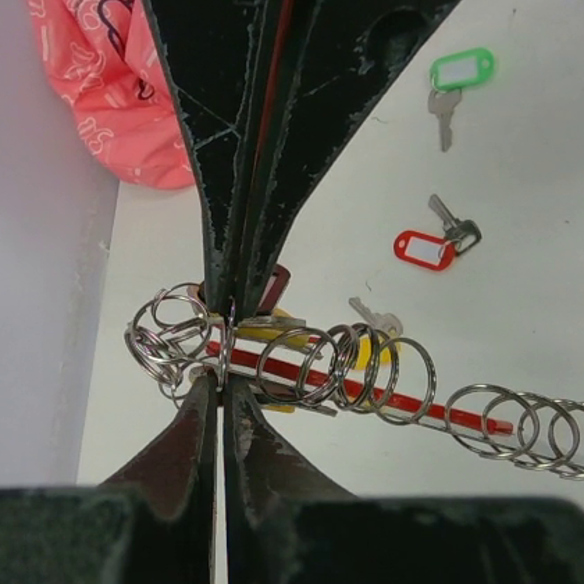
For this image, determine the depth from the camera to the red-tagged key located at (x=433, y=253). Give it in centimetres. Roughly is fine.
Approximately 38 centimetres.

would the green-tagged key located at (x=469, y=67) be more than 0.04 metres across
no

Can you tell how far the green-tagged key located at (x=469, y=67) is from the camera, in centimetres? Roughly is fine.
Approximately 37 centimetres.

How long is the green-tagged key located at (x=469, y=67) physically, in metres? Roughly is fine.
0.04 metres or so.

